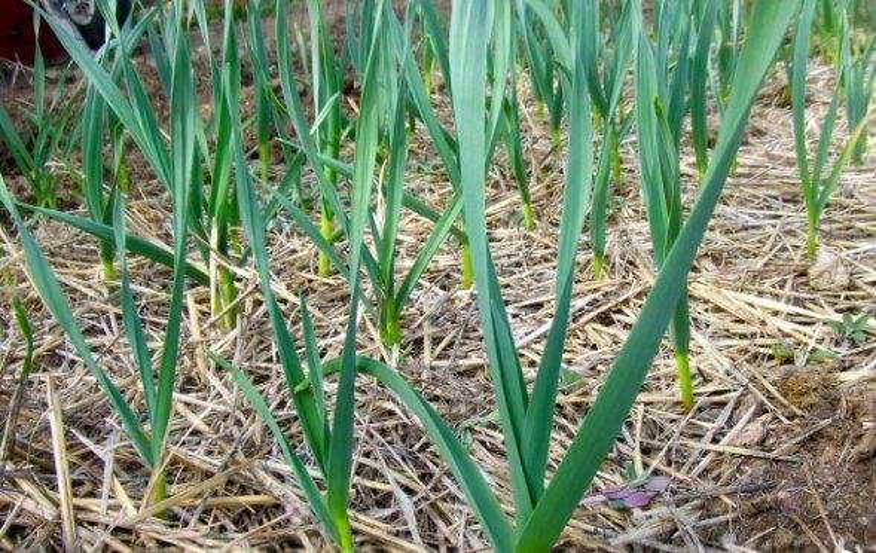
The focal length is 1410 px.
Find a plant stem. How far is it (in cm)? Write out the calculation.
Location: (327, 237)
Endpoints: (324, 202), (324, 275)
Size in pixels = 275 - 202 = 73 px
True size: about 8.9 cm
Depth = focal length * true size / size in pixels = 1410 * 8.9 / 73 = 171.9 cm
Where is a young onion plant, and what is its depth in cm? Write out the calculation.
Location: (857, 82)
Endpoints: (849, 9), (861, 164)
Size in pixels = sqrt((861 - 849)^2 + (164 - 9)^2) = 155 px
True size: about 20.1 cm
Depth = focal length * true size / size in pixels = 1410 * 20.1 / 155 = 182.8 cm
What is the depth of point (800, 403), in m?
1.434
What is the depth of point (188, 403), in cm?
148.9
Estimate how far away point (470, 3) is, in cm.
114.1
